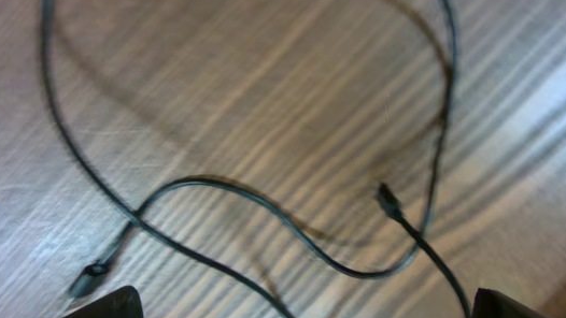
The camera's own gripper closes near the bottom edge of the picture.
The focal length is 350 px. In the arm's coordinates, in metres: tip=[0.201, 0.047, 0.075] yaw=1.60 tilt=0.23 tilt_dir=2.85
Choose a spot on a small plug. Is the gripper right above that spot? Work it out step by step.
Small plug: at (387, 201)
Spot straight below the gripper: (300, 208)
Gap right in the picture ≈ 0.046 m
Gap up in the picture ≈ 0.003 m
Picture right, in the arm's axes = (cos(yaw), sin(yaw)) = (cos(1.60), sin(1.60)) = (-0.029, 1.000)
Picture up, in the arm's axes = (-sin(yaw), cos(yaw)) = (-1.000, -0.029)
Move = gap right × picture right + gap up × picture up = 0.046 × (-0.029, 1.000) + 0.003 × (-1.000, -0.029) = (-0.004, 0.046) m
Target = tip + move = (0.201, 0.047) + (-0.004, 0.046) = (0.197, 0.093) m
Distance to move = √((-0.004)² + 0.046²) = 0.046 m
Lined up (within 0.02 m)? 0.046 ≥ 0.02, so no
